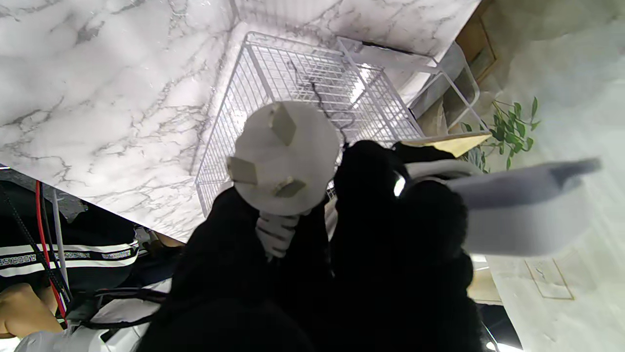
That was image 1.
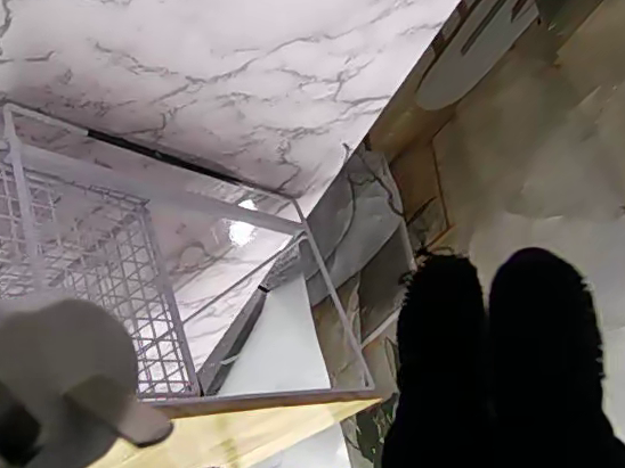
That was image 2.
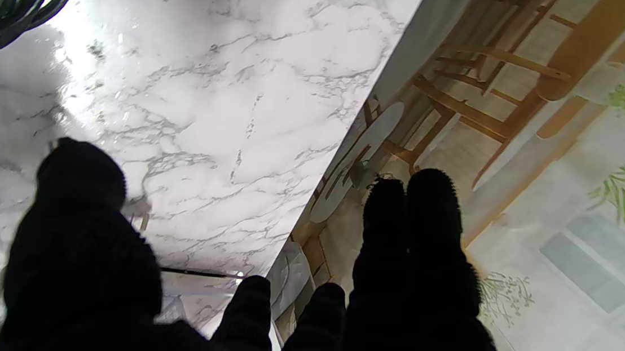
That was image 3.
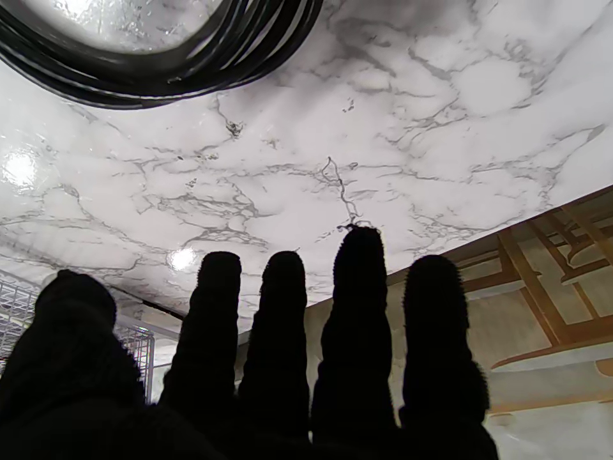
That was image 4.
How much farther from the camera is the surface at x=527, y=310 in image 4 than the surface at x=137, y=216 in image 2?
126 millimeters.

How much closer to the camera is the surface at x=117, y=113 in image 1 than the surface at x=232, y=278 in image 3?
193 millimeters.

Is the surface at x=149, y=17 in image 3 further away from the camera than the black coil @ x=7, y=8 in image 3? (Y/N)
Y.

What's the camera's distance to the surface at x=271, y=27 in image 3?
272 millimeters.

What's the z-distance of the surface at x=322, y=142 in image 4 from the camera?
218 millimeters.

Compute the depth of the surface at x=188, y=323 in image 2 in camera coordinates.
666 millimeters.

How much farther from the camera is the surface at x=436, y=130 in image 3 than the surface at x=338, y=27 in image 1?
237 millimeters.

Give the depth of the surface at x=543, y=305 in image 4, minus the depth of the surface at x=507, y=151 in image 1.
-164 millimeters.

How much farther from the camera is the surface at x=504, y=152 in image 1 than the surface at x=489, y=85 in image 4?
498 millimeters.

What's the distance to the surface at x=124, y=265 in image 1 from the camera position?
1095 millimeters.

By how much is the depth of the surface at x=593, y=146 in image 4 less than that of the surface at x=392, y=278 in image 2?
593 millimeters.

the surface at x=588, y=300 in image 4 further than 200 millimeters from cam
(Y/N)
Y.

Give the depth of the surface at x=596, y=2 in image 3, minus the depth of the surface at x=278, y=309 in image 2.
-765 millimeters.

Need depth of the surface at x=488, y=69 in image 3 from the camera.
521 millimeters.

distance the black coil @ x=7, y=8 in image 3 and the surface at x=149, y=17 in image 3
79 millimeters.

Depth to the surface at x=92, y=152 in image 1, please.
372 millimeters.

